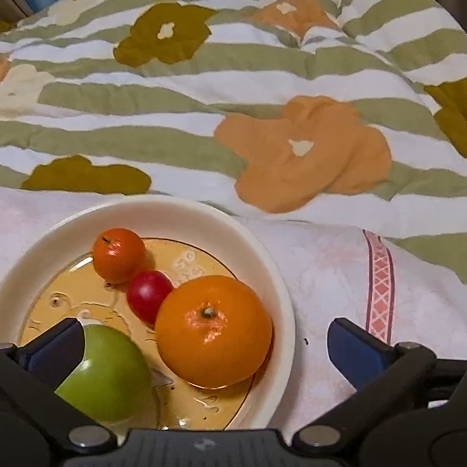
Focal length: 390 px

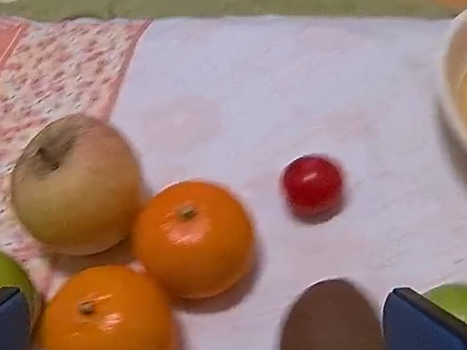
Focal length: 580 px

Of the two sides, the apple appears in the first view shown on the left.
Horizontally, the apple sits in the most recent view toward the left.
